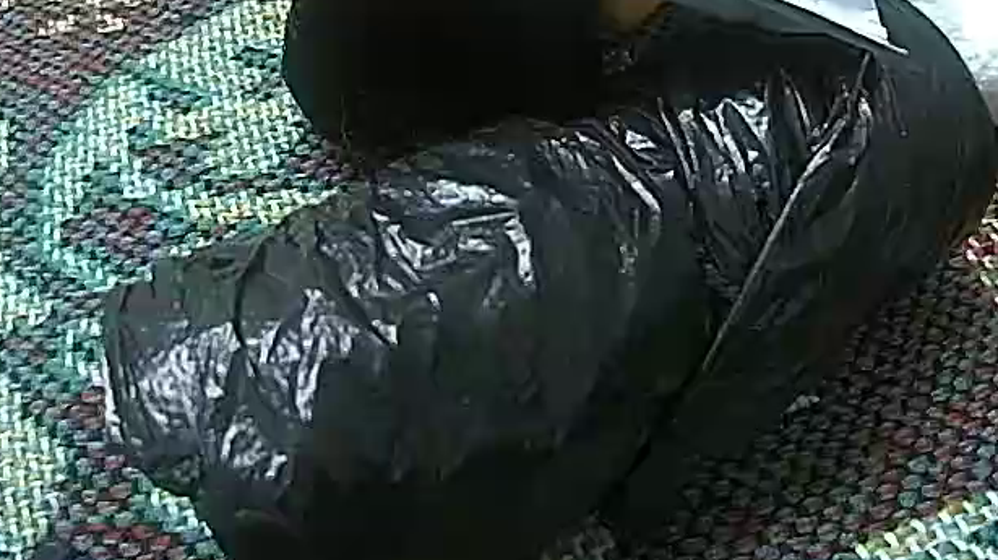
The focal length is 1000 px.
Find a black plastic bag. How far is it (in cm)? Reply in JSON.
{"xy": [507, 338], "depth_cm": 8.8}
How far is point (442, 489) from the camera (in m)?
0.09
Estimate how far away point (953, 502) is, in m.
0.12
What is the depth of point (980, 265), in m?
0.14
